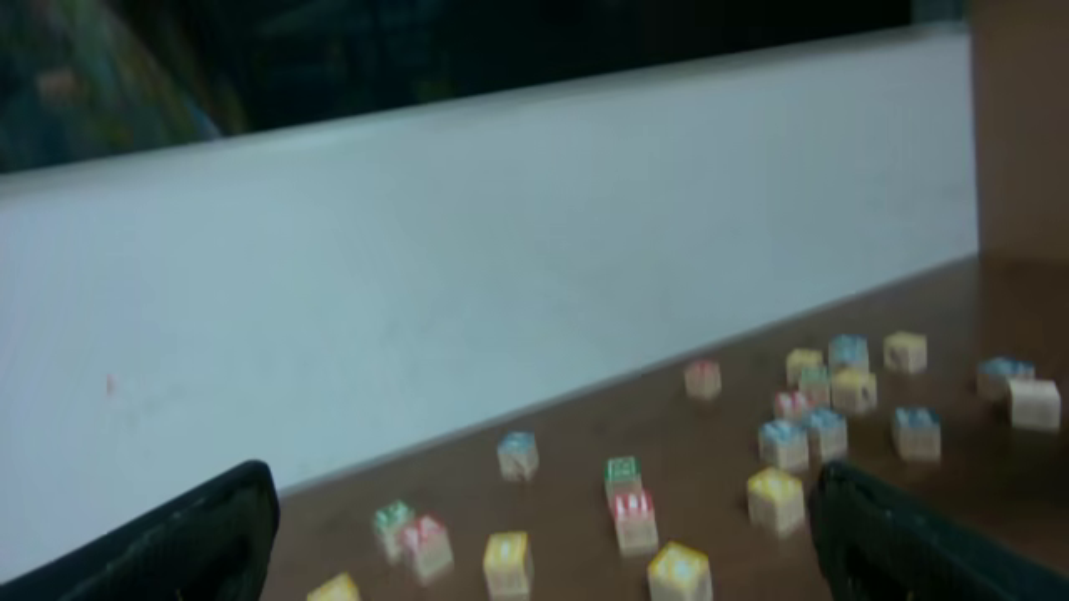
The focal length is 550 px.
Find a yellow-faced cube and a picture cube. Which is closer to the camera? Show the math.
Yellow-faced cube: at (506, 560), depth ≈ 38.8 cm
Picture cube: at (780, 436), depth ≈ 46.8 cm
Comparison: 38.8 < 46.8
Answer: yellow-faced cube
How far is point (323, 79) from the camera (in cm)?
58.7
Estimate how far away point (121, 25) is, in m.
0.528
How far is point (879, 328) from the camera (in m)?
0.717
